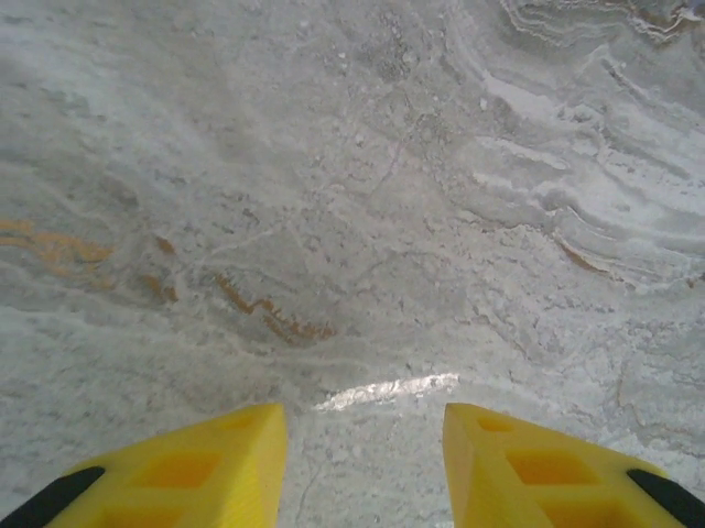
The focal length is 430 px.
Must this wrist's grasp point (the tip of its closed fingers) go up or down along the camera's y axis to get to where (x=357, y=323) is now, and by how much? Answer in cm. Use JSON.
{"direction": "up", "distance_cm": 1.9}

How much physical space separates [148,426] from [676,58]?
0.189 meters

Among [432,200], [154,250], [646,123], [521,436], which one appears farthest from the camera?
[646,123]

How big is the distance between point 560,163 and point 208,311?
0.108 meters

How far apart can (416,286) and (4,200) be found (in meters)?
0.094

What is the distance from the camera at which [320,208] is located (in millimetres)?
105

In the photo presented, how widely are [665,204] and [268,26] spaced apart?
14.0 cm

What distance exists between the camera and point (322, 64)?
3.96 inches

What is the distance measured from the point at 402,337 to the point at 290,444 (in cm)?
4.1

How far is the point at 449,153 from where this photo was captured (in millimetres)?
116

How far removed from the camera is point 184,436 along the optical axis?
0.242 ft

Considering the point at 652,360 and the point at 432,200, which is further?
the point at 652,360

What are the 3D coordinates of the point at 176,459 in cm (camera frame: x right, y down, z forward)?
(-3.0, 3.2, 7.0)

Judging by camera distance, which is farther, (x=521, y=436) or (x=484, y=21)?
(x=484, y=21)

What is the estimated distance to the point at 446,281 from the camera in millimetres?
121

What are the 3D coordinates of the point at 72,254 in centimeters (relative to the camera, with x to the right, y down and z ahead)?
(-5.9, -0.2, 8.9)

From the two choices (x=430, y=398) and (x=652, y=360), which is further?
(x=652, y=360)

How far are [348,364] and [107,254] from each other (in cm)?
6.3

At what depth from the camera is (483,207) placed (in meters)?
0.122

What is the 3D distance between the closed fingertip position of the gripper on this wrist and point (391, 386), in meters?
0.028

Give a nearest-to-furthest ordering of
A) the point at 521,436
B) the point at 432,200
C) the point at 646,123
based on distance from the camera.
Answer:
the point at 521,436, the point at 432,200, the point at 646,123

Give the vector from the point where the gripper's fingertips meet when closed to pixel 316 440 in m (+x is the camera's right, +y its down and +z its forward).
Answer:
(-0.012, 0.012, 0.021)

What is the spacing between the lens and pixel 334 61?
101 millimetres

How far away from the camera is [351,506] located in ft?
0.397

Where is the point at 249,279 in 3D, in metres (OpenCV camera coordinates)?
(-0.026, 0.004, 0.102)

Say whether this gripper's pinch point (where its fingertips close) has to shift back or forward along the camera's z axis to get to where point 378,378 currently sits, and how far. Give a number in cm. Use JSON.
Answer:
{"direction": "forward", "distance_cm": 2.5}

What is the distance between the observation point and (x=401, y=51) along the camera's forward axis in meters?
0.107
